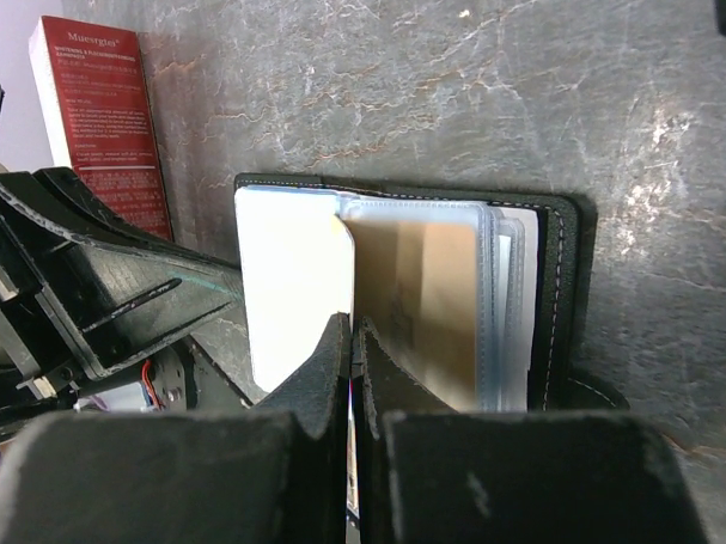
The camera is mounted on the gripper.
- What distance is the orange card located at (414, 306) from the camera at?
Options: 7.3 centimetres | 3.8 centimetres | 14.1 centimetres
- 14.1 centimetres
- delta depth the spot at (85, 43) vs the spot at (688, 416)?
Options: 6.2 centimetres | 9.1 centimetres | 13.3 centimetres | 19.4 centimetres
- 19.4 centimetres
- Which of the spot at (339, 175) and the spot at (574, 164) is the camera farther from?
Options: the spot at (574, 164) | the spot at (339, 175)
- the spot at (339, 175)
